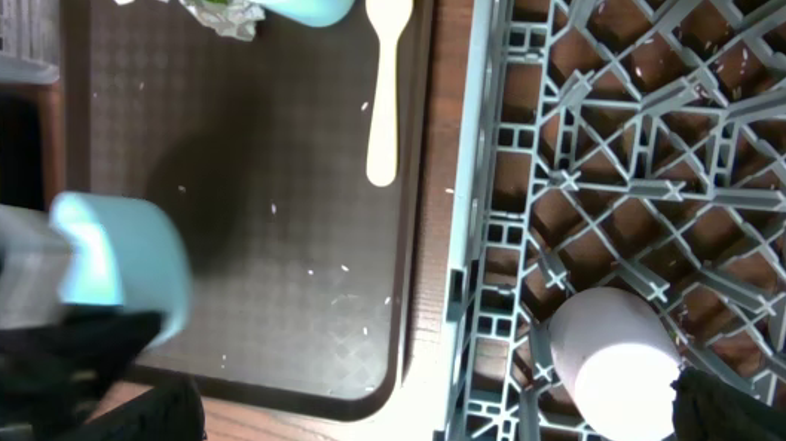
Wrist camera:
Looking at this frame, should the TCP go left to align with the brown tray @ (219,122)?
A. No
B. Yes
B. Yes

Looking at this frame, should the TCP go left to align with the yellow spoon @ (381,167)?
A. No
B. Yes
B. Yes

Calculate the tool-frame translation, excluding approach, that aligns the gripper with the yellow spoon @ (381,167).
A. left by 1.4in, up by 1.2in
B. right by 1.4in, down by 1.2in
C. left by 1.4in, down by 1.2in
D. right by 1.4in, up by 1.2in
C. left by 1.4in, down by 1.2in

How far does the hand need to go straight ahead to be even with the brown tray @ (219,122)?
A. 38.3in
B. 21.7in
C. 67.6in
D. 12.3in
D. 12.3in

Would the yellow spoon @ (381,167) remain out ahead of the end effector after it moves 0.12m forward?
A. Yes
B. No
A. Yes

